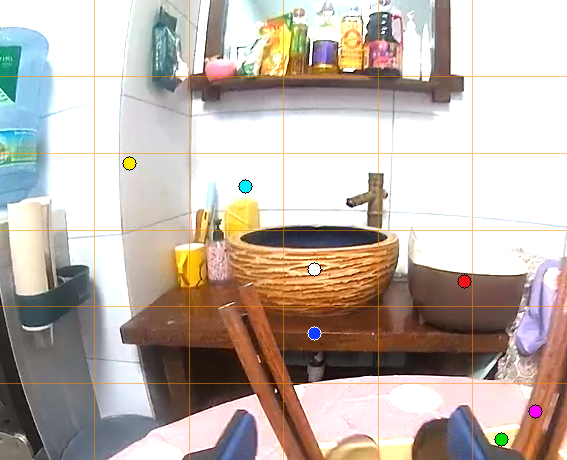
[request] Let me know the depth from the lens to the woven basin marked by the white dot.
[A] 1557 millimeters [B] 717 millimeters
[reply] B
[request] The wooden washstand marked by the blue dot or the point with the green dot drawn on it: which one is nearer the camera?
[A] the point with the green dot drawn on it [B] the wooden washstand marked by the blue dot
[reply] A
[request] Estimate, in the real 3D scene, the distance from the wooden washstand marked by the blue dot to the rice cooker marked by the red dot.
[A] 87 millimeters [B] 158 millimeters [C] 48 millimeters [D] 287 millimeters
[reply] D
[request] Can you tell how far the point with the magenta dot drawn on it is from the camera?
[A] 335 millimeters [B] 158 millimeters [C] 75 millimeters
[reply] B
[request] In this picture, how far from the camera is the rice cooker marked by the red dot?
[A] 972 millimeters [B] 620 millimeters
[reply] B
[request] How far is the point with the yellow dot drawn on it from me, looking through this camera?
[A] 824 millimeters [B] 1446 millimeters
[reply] A
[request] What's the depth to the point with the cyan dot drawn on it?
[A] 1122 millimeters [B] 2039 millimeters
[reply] A
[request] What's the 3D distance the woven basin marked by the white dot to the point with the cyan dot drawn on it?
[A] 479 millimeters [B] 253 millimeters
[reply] A
